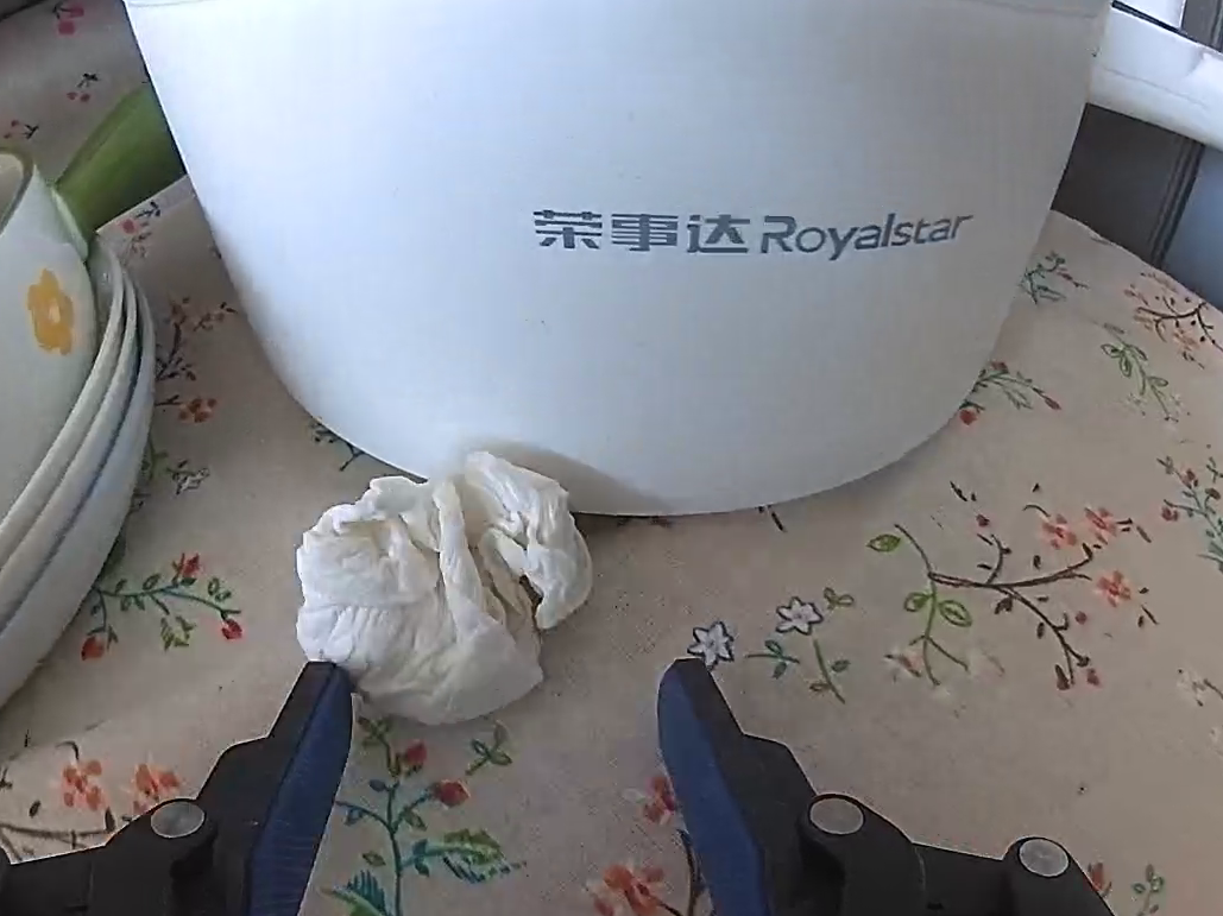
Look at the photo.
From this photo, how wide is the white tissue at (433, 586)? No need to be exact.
5 centimeters.
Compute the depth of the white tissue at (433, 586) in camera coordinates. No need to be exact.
11 centimeters.
